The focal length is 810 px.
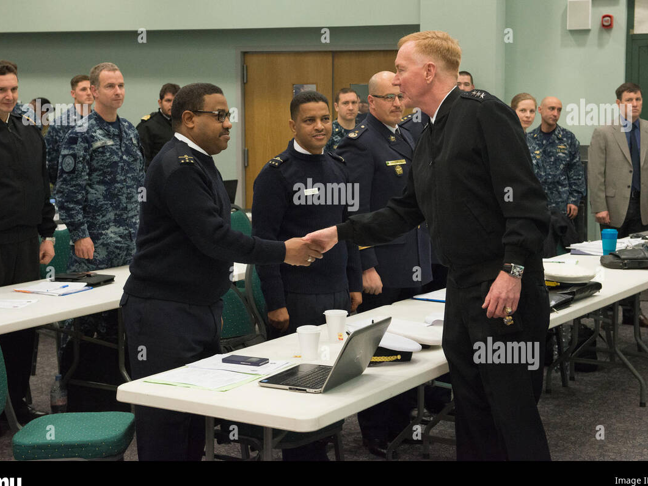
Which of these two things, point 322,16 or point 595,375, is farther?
point 322,16

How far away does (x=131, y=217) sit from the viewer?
4270mm

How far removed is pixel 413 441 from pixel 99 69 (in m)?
2.43

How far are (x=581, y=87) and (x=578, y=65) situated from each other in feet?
0.68

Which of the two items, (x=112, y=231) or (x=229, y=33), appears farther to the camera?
(x=229, y=33)

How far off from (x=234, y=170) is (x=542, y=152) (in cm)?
319

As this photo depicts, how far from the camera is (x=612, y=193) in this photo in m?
6.28

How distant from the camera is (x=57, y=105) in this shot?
334 inches

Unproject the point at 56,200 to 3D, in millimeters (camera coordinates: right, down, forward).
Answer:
(-1334, -212, 4031)

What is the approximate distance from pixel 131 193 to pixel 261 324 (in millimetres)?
1213

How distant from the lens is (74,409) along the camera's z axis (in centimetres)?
393

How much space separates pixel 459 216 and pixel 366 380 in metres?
0.55

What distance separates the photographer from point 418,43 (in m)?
2.48

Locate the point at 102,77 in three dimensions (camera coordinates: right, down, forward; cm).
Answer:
(-112, -84, 406)

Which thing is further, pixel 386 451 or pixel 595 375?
pixel 595 375

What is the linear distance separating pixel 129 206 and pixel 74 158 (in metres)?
0.39

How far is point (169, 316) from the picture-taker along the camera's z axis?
2.54 m

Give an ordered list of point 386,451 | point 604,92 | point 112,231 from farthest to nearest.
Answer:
point 604,92, point 112,231, point 386,451

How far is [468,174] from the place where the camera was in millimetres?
2368

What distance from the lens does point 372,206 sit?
12.4 ft

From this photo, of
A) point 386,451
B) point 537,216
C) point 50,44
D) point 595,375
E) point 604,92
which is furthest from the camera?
point 50,44

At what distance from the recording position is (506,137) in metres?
2.32

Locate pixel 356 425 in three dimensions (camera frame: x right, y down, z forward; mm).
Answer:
(163, 923, 4101)
